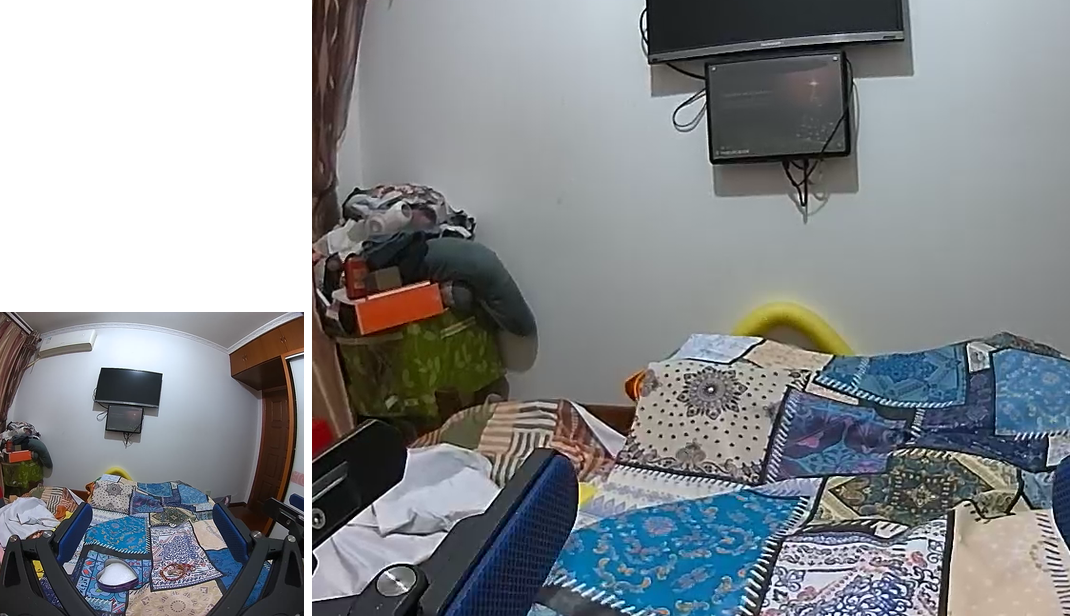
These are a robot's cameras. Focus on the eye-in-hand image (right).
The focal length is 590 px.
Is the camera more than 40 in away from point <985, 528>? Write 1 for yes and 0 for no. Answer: 0
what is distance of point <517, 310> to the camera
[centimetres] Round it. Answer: About 189 cm.
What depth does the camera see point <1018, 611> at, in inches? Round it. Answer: About 14 in.
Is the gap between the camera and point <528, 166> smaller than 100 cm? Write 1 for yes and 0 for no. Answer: 0
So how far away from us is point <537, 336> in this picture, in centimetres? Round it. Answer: About 201 cm.
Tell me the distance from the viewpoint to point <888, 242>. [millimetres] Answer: About 1573 mm.
